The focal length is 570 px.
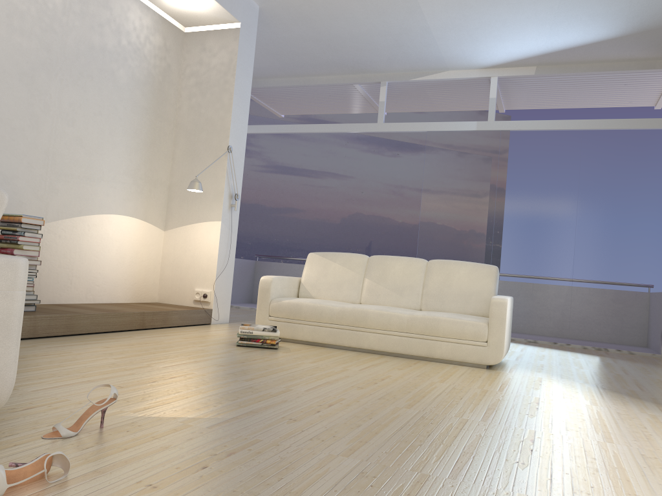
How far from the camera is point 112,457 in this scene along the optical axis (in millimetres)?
1739

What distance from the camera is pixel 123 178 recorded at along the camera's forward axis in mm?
5650

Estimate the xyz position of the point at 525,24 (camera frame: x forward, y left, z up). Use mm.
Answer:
(6364, -2164, 2479)

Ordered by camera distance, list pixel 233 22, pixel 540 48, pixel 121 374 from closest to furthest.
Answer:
pixel 121 374 < pixel 233 22 < pixel 540 48

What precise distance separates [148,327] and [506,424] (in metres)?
3.42

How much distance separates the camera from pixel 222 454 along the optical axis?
73.0 inches

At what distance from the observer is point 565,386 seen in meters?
3.91

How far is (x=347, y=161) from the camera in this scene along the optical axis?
1332cm

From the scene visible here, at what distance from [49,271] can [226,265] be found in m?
1.78

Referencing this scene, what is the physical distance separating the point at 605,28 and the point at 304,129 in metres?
4.18

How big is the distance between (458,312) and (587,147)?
355cm

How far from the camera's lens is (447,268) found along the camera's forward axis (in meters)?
5.23

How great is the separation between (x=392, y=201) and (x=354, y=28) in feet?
23.3

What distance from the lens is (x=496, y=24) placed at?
253 inches

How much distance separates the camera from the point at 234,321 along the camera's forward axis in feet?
21.4

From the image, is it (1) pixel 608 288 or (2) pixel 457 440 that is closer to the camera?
(2) pixel 457 440

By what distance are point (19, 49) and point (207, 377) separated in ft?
10.4

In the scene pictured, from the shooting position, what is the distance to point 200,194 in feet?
20.2

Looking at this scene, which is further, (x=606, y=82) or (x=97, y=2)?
(x=606, y=82)

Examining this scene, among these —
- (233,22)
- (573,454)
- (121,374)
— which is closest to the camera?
(573,454)

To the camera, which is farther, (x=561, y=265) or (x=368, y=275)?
(x=561, y=265)

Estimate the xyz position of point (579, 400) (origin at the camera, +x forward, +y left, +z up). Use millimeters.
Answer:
(3434, -1489, -912)

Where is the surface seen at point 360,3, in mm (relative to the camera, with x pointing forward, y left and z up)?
(6209, -319, 2650)
